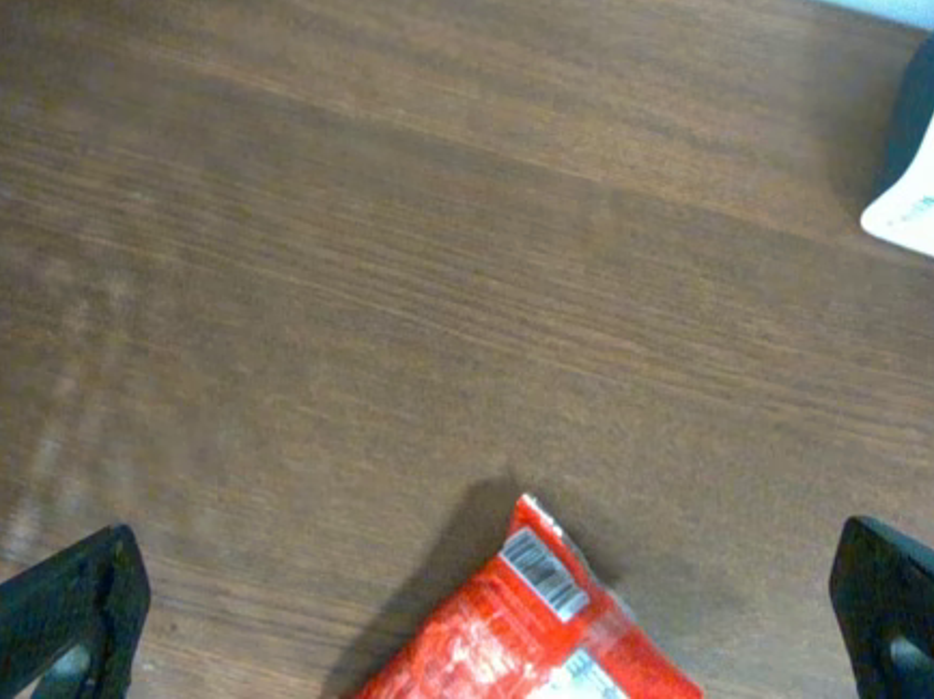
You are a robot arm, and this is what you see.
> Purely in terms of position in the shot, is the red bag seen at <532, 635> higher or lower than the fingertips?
Lower
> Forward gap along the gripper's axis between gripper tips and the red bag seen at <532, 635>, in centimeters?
14cm
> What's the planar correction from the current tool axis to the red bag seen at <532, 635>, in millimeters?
Right 16mm, then down 182mm
